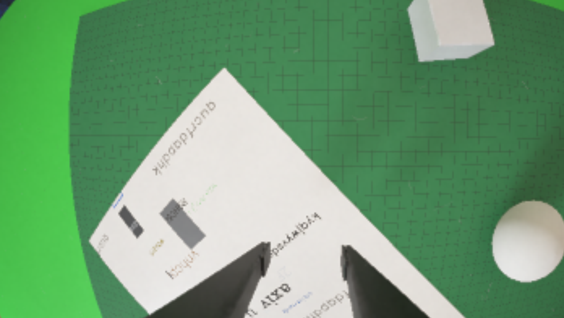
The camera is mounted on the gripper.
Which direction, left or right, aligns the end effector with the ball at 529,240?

right

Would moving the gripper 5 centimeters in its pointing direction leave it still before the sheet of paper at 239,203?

no

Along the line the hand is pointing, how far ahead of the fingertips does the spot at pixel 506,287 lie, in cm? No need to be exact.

approximately 2 centimeters

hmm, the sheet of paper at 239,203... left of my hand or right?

left

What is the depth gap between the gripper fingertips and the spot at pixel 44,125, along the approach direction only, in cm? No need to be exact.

approximately 4 centimeters

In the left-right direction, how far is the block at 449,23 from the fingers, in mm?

right by 80 millimeters

